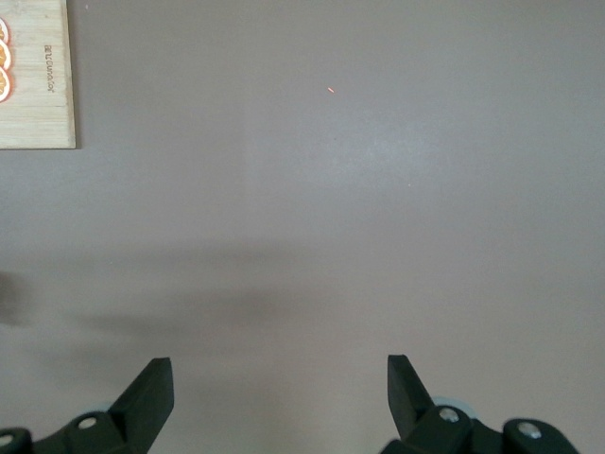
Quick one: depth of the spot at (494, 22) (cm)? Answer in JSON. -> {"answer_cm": 55.7}
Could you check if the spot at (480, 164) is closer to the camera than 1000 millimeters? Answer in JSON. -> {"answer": true}
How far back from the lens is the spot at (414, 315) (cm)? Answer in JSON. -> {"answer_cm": 60.7}
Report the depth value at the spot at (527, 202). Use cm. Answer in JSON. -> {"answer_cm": 58.5}
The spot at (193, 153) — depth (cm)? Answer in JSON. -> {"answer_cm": 58.5}
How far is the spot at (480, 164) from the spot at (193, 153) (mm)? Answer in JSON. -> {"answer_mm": 459}
